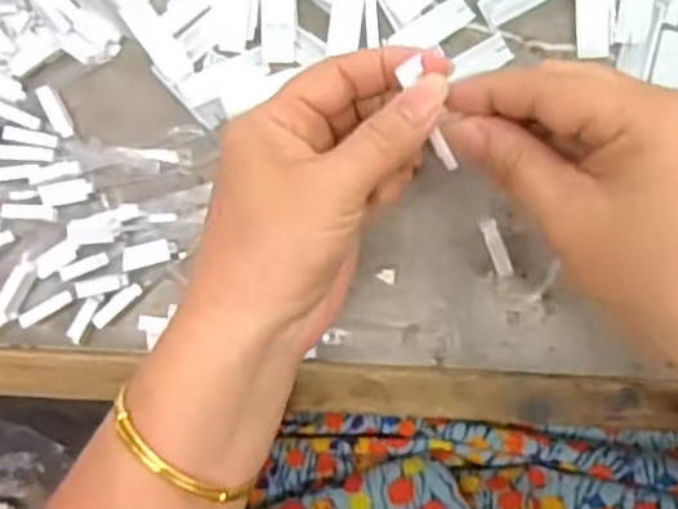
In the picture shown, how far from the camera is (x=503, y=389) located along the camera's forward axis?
1.141 ft

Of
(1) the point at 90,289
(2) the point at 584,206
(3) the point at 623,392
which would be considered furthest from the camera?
(1) the point at 90,289

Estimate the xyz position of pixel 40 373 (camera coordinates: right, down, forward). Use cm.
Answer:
(-13.3, 5.2, 37.0)

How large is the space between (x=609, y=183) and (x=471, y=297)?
121mm

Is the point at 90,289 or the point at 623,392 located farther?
the point at 90,289

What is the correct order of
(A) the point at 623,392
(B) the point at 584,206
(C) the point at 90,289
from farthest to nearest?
(C) the point at 90,289 > (A) the point at 623,392 > (B) the point at 584,206

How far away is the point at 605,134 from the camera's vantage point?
0.26 m

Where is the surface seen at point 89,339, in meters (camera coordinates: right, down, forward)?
(-0.116, 0.039, 0.387)

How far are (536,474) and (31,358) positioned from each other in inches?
9.70

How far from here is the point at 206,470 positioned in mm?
289

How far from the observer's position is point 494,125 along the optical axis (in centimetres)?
28.9

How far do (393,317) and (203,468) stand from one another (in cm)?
12.2

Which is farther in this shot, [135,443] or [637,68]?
[637,68]

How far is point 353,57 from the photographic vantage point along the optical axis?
0.982 feet

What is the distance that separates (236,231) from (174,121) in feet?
0.46

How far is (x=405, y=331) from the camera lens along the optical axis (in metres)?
0.38

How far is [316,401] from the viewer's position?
13.92 inches

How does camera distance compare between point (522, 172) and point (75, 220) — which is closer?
point (522, 172)

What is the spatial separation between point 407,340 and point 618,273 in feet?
0.41

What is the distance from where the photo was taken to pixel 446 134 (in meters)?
0.30

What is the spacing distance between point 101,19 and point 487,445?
11.17 inches

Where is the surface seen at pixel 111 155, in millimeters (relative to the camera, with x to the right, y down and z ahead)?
(-107, -47, 385)

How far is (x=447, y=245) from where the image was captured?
1.230 ft
